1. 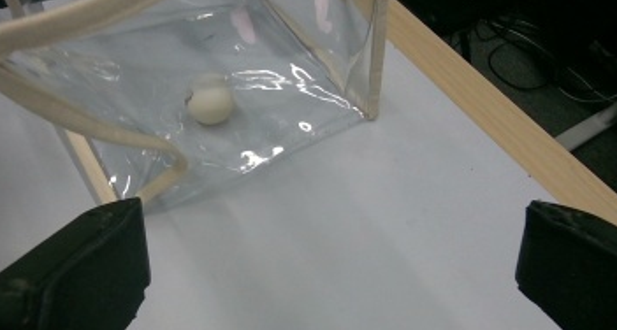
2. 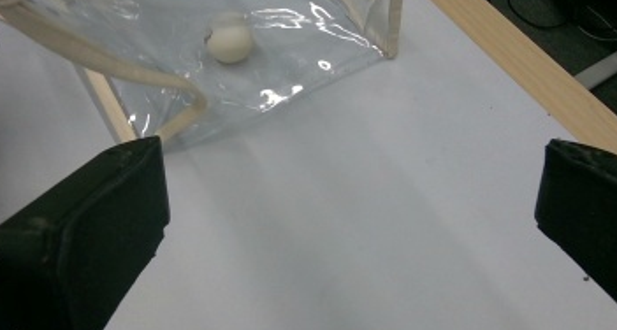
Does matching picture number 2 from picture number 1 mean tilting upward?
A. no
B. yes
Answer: A
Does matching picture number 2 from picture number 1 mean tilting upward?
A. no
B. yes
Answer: A
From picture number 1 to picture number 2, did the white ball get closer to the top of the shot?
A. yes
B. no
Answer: A
